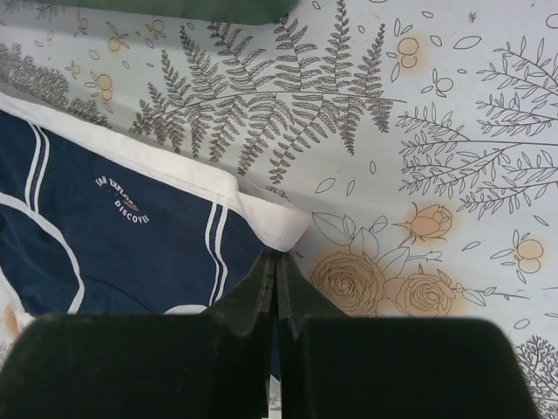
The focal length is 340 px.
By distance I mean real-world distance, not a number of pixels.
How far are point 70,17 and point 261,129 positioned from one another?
14.9cm

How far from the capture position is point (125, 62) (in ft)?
0.684

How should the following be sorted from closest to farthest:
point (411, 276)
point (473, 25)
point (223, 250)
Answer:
1. point (473, 25)
2. point (411, 276)
3. point (223, 250)

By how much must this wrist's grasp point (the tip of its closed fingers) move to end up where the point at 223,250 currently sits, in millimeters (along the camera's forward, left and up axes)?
(48, 31, -2)

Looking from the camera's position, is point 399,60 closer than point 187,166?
Yes

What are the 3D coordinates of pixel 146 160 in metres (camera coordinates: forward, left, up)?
(0.190, 0.074, 0.030)

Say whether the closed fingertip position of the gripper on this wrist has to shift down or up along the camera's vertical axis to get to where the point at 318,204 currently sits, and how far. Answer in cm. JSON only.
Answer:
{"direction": "up", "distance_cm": 2.4}

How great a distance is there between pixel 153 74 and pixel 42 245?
15.8 cm

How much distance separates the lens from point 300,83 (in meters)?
0.176

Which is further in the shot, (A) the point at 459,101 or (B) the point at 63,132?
(B) the point at 63,132

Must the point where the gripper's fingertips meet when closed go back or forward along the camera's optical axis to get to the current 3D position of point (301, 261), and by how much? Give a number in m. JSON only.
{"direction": "forward", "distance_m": 0.046}

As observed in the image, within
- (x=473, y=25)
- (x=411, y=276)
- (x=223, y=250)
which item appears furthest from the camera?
(x=223, y=250)

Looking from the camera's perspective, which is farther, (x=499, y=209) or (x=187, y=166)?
(x=187, y=166)

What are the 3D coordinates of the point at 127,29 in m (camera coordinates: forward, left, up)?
(0.203, 0.091, 0.110)

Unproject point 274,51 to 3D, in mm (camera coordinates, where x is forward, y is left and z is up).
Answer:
(178, 3, 84)

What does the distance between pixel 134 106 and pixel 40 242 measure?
13.3 centimetres

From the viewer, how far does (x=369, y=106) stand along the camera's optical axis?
0.167 metres

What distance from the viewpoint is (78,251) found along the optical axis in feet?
0.805

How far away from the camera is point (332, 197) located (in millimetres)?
182

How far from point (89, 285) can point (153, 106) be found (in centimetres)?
14.0

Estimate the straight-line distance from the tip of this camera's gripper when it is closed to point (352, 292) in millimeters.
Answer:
63

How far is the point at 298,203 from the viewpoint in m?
0.189

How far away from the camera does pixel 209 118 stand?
0.647 ft

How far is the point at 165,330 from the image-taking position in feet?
0.111

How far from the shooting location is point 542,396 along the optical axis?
16.7 cm

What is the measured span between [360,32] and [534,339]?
0.169m

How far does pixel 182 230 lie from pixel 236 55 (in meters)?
0.104
